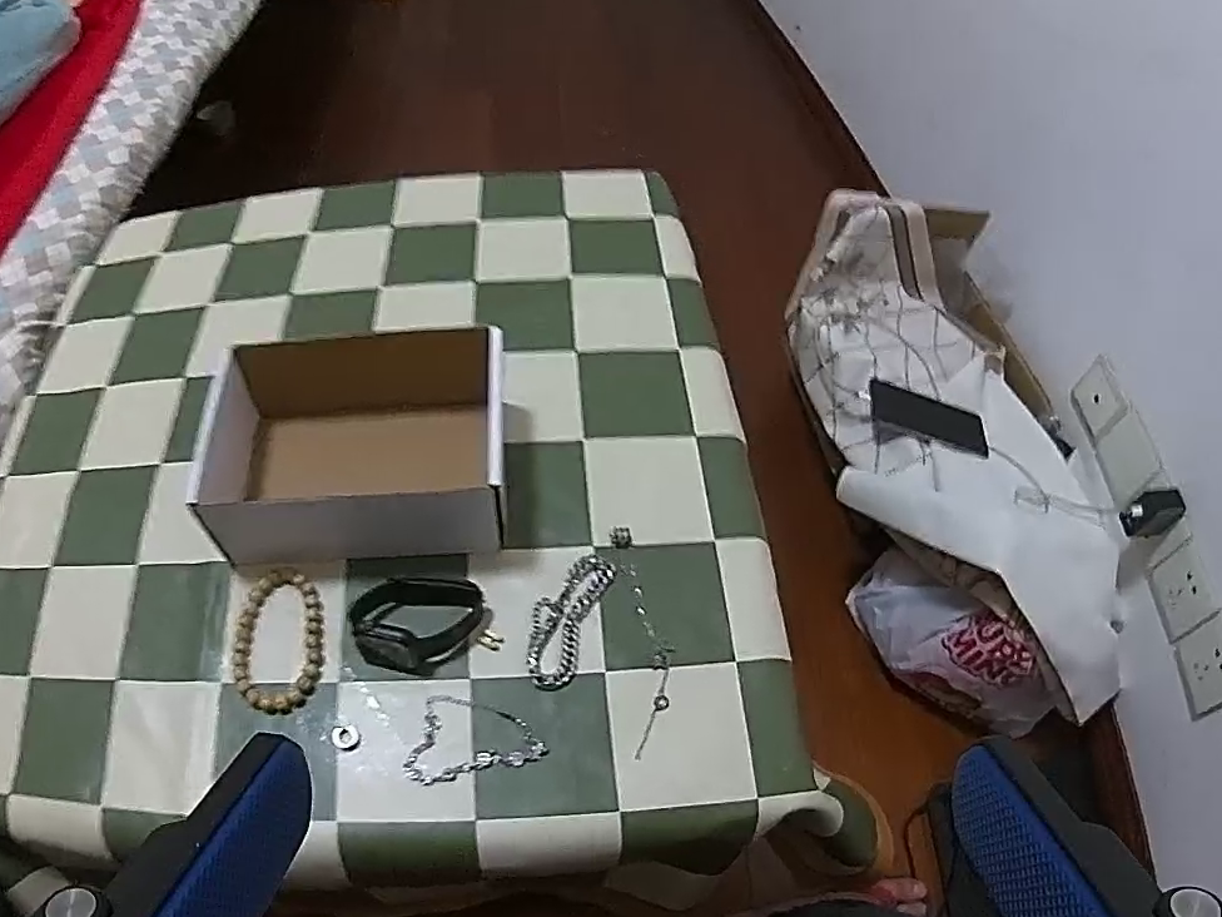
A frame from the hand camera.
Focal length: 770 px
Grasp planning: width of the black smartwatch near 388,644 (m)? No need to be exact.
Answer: Maybe 0.08 m.
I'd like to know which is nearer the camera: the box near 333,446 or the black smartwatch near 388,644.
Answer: The black smartwatch sits closer.
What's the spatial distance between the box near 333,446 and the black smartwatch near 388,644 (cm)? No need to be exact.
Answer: Just about 15 cm.
